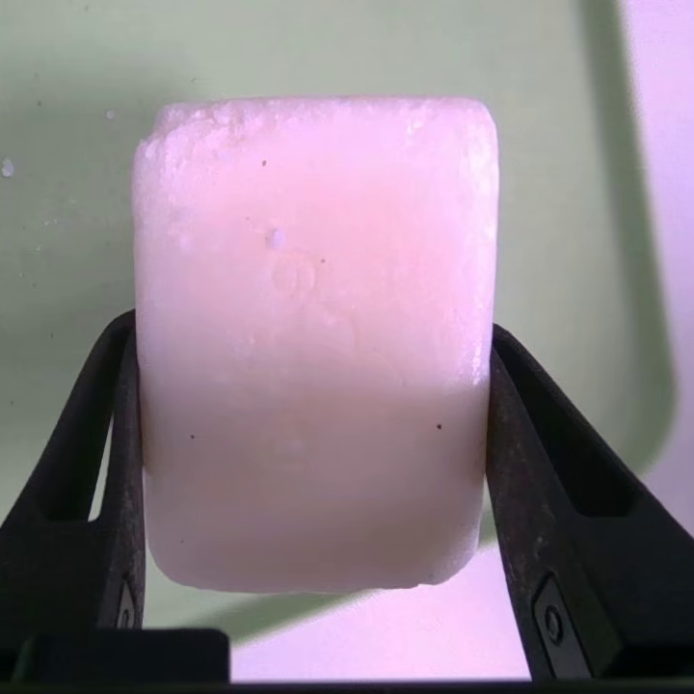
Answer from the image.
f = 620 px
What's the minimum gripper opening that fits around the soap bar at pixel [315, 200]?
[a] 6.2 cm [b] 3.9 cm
a
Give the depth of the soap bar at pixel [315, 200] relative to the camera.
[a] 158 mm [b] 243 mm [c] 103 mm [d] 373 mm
c
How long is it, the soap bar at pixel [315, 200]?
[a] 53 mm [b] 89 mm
b
